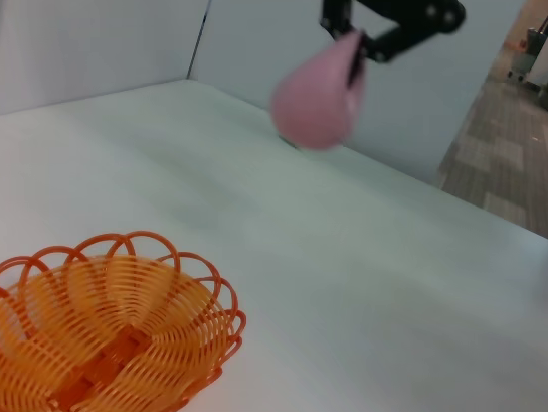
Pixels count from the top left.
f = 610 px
[request] Not the pixel distance, the real one: how far is the spot at pixel column 475, row 292 from the basket located at column 93, row 340 in cm? Tell me briefly.
[reply] 38.0 cm
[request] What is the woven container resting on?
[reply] The woven basket is resting on a white surface.
[request] Of the spot at pixel column 356, row 383 and the spot at pixel column 202, row 189, which is a longer way from the camera? Tell me briefly.
[reply] The spot at pixel column 202, row 189, I'd say.
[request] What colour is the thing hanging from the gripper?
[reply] Pink
[request] So how far away from us is the spot at pixel column 203, row 362 in this picture in cm? Tell me briefly.
[reply] I'd say 33.6 cm.
[request] what depth is the basket located at column 93, row 340 at
Measure in cm. Tell me briefly.
[reply] Roughly 34.0 cm from the viewpoint.
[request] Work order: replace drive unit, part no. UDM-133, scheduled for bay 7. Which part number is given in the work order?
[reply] UDM-133
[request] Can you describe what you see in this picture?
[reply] A black gripper holds a blurry pink object above a white surface, with an orange woven basket at the lower left and a patch of brown floor in the background.
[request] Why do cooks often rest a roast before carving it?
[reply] Resting lets the juices settle back through the meat so that less runs out when it is cut.
